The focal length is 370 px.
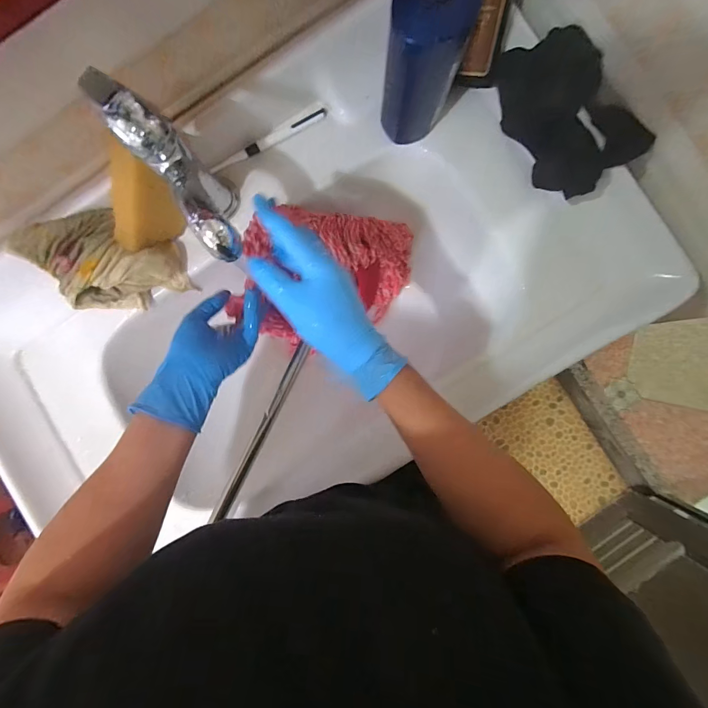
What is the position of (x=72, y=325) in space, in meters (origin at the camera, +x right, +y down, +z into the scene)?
(-0.388, -0.039, 0.506)

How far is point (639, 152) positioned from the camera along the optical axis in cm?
40.0

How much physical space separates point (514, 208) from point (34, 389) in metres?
0.68

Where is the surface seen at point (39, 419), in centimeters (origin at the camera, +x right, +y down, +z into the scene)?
(-42.5, 8.9, 49.6)

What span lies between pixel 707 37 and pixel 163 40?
18.37 inches

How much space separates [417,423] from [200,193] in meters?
0.28

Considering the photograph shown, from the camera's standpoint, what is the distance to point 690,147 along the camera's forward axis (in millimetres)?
370

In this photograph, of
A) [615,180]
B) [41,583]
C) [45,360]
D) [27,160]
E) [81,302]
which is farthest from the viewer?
[45,360]

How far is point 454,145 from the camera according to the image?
478 millimetres

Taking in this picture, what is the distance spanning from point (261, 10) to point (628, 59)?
14.65 inches

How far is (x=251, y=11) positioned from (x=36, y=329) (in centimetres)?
46.6

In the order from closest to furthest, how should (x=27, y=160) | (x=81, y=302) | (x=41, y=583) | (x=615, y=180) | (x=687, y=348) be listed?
(x=41, y=583) → (x=27, y=160) → (x=615, y=180) → (x=81, y=302) → (x=687, y=348)

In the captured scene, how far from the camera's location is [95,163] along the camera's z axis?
1.316ft

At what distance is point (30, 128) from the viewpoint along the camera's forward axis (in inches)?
13.66

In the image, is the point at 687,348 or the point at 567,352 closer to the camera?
the point at 567,352

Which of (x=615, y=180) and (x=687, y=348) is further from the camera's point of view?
(x=687, y=348)

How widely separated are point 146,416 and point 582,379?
128.7 cm

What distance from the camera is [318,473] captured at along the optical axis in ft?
1.53

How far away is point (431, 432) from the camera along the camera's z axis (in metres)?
0.30

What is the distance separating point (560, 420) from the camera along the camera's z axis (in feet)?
4.08

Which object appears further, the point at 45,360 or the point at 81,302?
the point at 45,360

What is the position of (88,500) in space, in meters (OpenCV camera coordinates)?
(-0.224, 0.124, 0.310)

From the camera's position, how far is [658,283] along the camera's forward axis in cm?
41.4
